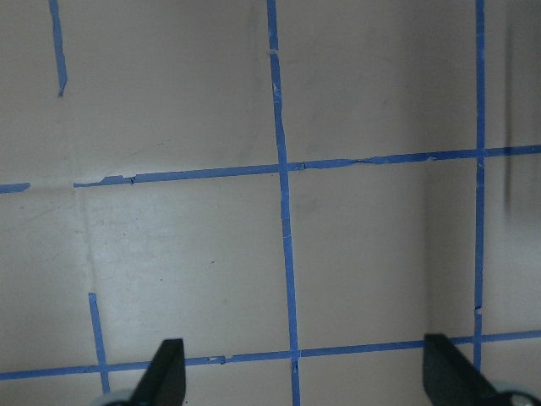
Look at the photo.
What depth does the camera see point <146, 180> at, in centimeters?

The depth is 46.6 cm.

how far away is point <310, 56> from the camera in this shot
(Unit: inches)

About 17.6 in from the camera.

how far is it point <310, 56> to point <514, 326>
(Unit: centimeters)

My estimate is 42.9 cm.

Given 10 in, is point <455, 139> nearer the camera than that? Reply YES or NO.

NO

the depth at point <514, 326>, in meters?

That's 0.504 m.

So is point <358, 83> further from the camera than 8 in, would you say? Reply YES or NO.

YES

